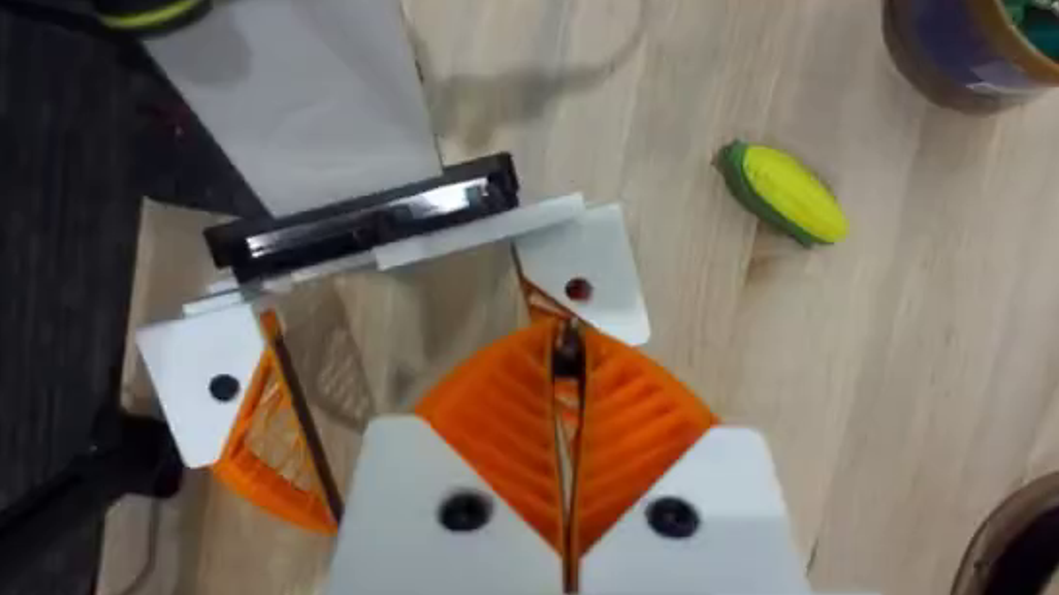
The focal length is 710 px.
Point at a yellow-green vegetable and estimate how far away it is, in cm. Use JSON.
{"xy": [786, 192], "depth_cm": 41.2}
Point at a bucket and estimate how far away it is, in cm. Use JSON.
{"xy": [1005, 43], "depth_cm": 36.1}
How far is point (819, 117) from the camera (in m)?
0.439
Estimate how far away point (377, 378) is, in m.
0.430
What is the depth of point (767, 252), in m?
0.447
